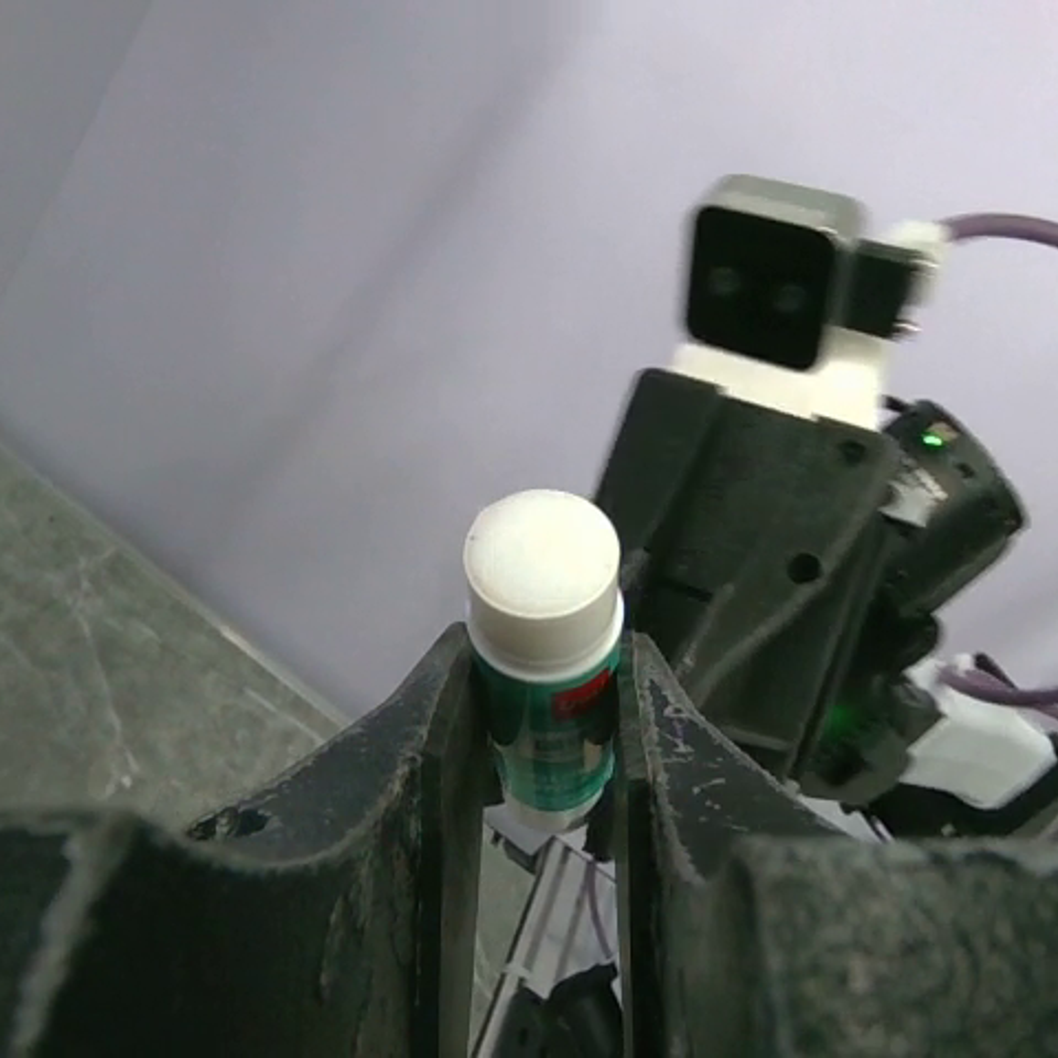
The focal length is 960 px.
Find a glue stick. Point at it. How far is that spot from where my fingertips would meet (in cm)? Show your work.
Where the fingertips would meet: at (558, 647), depth ≈ 14.9 cm
Glue stick: at (543, 541), depth ≈ 10.8 cm
Ahead = object depth − fingertip depth = 10.8 − 14.9 = -4.1 cm
Right of the fingertips ≈ 0.0 cm
Down from the fingertips ≈ -1.7 cm
Straight-line distance = √(ahead² + right² + down²) = √((-4.1)² + 0.0² + (-1.7)²) = 4.4 cm
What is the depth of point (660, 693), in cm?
11.4
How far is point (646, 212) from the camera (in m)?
0.749
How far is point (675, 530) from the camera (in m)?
0.233
